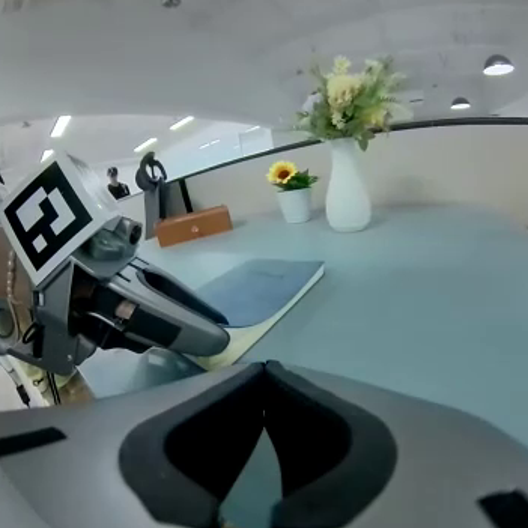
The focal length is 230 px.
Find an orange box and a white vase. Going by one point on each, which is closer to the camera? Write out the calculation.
Orange box: at (214, 221), depth ≈ 72.4 cm
White vase: at (348, 199), depth ≈ 46.4 cm
Depths: 46.4 < 72.4
Closer: white vase
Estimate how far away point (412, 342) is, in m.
0.165
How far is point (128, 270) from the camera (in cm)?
16.6
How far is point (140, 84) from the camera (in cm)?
231.6
